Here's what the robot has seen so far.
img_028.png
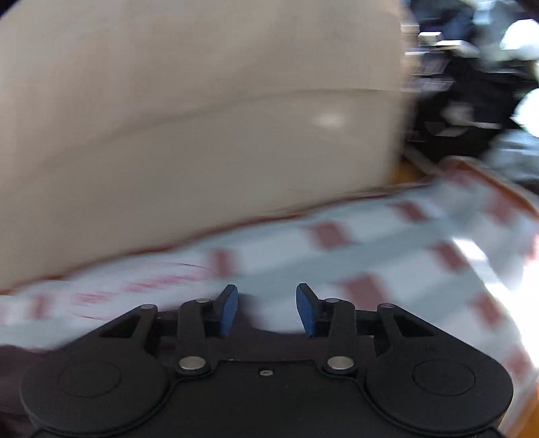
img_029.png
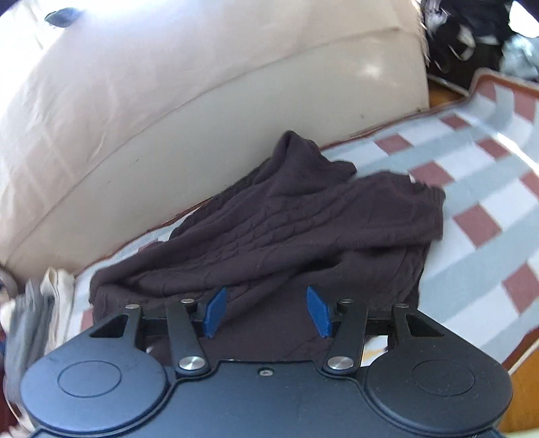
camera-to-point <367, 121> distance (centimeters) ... 50
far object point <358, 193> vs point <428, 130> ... point <428, 130>
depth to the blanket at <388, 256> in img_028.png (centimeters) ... 43
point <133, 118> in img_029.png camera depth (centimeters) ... 42
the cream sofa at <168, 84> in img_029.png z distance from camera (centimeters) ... 39
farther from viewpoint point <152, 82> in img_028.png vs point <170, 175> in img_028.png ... point <170, 175> in img_028.png
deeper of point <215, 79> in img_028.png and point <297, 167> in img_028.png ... point <297, 167> in img_028.png
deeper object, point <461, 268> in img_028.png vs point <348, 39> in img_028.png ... point <461, 268> in img_028.png
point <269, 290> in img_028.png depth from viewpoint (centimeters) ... 40
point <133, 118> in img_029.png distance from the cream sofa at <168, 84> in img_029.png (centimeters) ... 10
